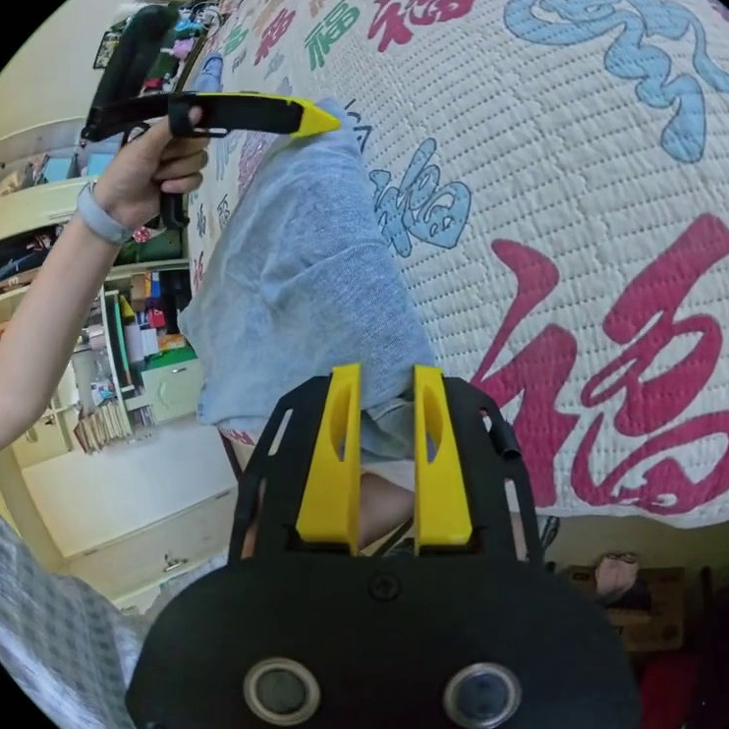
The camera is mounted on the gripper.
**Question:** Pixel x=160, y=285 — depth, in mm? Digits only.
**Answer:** 1616

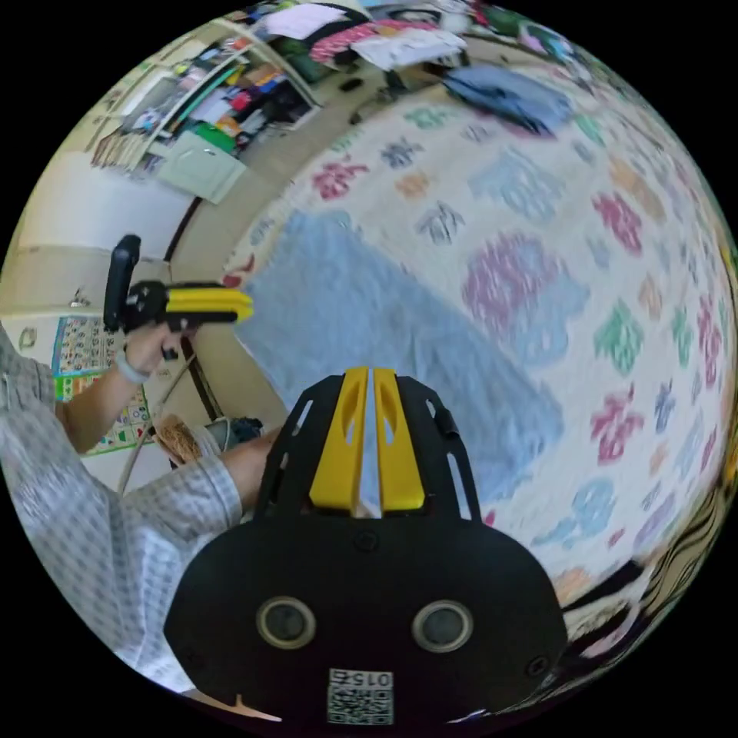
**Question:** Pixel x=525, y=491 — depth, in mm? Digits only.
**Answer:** 260

